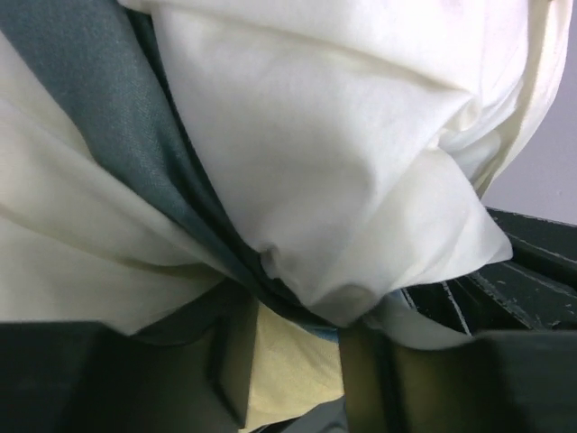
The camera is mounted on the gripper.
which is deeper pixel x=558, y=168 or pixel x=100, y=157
pixel x=558, y=168
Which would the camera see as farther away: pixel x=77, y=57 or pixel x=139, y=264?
pixel x=139, y=264
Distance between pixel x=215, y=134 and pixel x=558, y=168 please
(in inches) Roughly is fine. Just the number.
29
